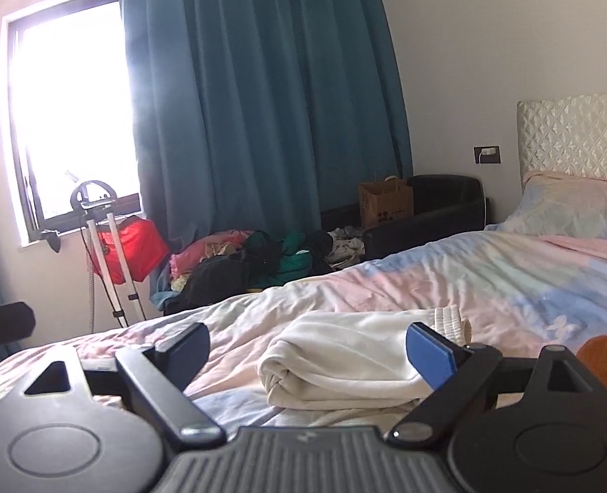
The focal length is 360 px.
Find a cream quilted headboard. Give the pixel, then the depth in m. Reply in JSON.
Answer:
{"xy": [605, 133], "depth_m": 0.839}

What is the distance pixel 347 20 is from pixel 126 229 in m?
1.704

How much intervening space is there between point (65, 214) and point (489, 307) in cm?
210.3

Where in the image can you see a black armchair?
(443, 207)

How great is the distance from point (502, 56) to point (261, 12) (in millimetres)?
1298

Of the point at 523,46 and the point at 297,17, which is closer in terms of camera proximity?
the point at 523,46

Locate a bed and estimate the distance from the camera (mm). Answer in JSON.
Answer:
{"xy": [522, 270], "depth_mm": 779}

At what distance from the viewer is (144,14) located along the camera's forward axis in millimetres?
1562

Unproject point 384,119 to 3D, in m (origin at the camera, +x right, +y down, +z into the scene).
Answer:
(0.484, -0.763, 2.062)

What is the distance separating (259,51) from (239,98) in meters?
0.290

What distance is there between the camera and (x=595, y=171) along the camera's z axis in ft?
3.015

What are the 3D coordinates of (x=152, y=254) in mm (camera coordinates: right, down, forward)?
(-690, 37, 1571)

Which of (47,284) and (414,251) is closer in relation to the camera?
(414,251)

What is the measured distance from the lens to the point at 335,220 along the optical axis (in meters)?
2.042

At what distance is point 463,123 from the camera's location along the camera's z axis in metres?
1.634

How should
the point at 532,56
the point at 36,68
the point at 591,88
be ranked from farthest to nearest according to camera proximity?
the point at 36,68 → the point at 532,56 → the point at 591,88

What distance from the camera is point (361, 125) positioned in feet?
6.646

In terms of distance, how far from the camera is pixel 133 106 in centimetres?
164.9

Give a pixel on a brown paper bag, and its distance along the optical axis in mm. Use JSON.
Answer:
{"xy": [385, 203], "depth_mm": 1834}

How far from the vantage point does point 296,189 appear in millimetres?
1976

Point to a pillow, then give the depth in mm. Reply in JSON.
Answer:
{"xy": [605, 217], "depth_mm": 765}

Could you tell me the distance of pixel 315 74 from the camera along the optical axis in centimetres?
189.6
